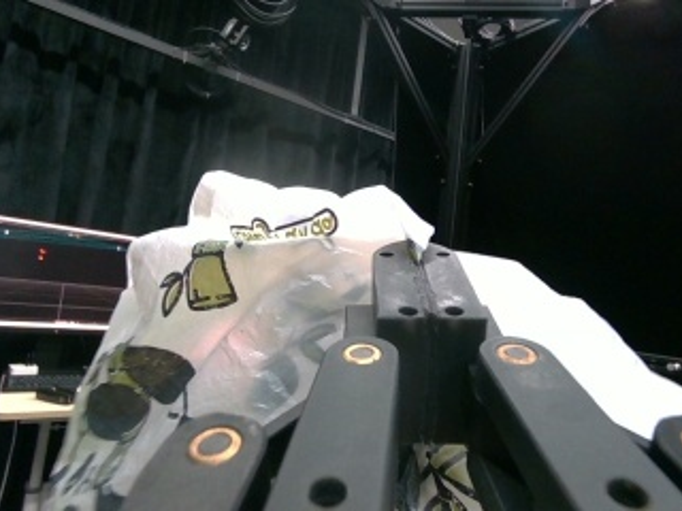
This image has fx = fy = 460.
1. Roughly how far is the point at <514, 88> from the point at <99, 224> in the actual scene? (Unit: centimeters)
162.0 centimeters
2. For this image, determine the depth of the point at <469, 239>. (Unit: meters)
1.548 meters
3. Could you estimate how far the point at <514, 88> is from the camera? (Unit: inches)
58.5 inches
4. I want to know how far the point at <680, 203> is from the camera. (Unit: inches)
41.0 inches
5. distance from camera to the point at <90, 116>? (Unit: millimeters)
1867 millimeters
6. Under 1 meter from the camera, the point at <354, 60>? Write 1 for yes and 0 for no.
0
